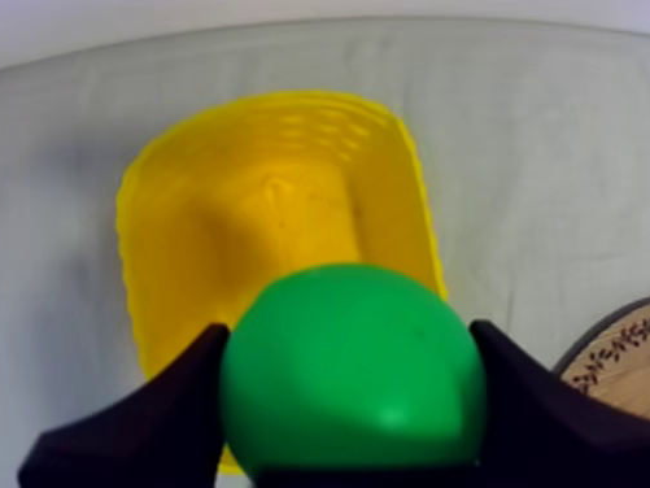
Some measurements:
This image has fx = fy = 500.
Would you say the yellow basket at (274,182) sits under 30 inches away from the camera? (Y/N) Y
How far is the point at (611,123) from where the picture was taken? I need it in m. Maybe 0.416 meters.
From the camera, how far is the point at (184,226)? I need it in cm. Approximately 36.8 centimeters.
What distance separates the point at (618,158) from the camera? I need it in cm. The point at (618,158) sits about 41.2 centimeters away.
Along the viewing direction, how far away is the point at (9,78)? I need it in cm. I'd say 43.3 centimeters.
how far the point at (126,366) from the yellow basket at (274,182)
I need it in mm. Roughly 207 millimeters.
